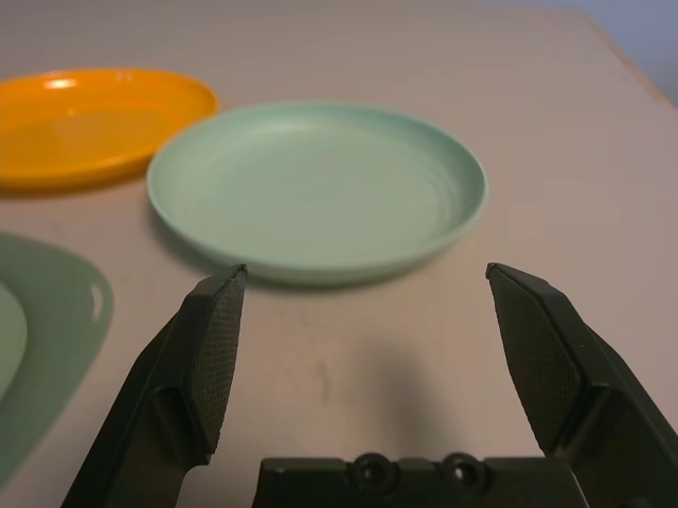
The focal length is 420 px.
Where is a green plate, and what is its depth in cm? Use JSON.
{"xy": [317, 185], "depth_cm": 26.2}
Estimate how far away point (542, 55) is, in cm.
50.6
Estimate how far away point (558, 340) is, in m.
0.087
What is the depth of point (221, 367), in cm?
10.1
